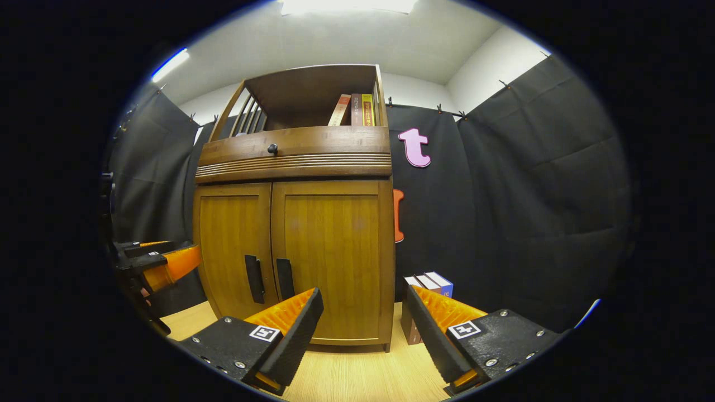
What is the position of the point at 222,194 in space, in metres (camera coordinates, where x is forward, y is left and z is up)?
(0.366, 0.357, 0.034)

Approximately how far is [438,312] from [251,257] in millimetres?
379

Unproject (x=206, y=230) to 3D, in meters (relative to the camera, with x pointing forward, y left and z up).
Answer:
(0.346, 0.407, -0.077)

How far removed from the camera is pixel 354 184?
396mm

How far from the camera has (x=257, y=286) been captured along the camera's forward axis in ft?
1.089

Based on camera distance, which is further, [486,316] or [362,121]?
[362,121]

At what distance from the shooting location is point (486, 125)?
2.614 ft

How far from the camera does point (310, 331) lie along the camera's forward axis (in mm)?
95

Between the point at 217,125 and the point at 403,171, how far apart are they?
0.902 m

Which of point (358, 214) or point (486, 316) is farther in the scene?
point (358, 214)

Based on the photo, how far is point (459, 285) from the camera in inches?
34.05

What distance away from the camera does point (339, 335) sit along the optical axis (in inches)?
14.63

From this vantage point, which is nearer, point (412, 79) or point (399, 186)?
point (399, 186)

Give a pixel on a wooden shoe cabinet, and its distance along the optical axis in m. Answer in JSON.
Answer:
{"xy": [296, 162], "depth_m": 0.394}

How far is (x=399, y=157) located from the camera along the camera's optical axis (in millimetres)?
915

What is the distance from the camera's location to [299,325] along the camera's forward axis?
0.270ft

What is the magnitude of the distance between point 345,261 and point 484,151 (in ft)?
3.446

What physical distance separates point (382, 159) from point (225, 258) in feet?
1.617
